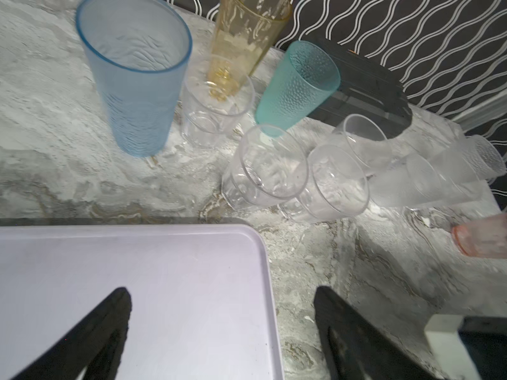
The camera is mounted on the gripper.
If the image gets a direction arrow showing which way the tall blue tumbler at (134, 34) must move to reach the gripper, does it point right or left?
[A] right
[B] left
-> A
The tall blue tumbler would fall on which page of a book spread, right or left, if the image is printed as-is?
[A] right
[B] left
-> B
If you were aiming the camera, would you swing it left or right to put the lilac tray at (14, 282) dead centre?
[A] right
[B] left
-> B
